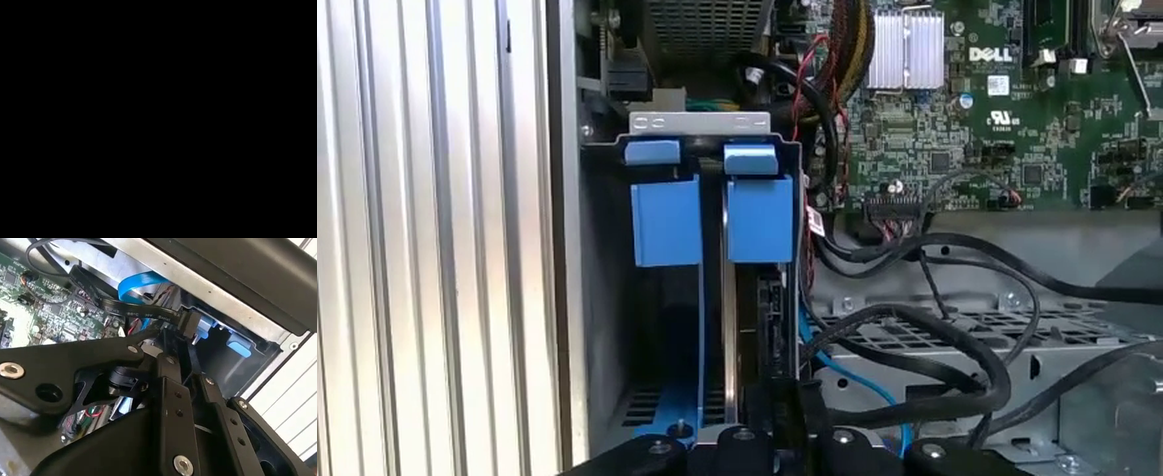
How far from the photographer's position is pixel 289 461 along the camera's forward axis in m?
0.084

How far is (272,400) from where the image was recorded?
371mm

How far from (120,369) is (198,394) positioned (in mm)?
37

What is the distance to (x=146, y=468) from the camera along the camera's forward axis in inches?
2.57

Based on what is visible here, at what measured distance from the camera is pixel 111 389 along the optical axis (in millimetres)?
101

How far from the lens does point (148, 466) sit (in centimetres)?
6.5

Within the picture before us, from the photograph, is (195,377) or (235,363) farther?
(235,363)

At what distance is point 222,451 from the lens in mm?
77

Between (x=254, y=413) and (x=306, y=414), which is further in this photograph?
(x=306, y=414)

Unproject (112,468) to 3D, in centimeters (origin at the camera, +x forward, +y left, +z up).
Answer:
(6.1, 1.2, -2.8)

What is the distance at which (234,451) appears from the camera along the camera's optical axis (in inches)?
2.87

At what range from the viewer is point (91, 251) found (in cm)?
19.3

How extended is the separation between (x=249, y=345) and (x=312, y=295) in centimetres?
4.6

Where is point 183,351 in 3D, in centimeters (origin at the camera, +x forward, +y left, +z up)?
(14.2, -1.5, 0.3)

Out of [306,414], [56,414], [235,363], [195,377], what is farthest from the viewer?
[306,414]

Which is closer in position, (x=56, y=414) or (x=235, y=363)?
(x=56, y=414)

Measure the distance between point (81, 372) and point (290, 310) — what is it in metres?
0.116

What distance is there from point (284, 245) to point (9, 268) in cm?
28.7

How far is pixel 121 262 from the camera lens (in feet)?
0.638

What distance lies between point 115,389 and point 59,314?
0.777ft

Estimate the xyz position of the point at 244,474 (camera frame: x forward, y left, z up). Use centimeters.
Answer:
(6.5, -2.4, -3.3)

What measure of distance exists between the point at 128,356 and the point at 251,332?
9.1 centimetres

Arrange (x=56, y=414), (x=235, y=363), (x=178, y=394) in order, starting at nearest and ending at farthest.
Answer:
(x=56, y=414), (x=178, y=394), (x=235, y=363)
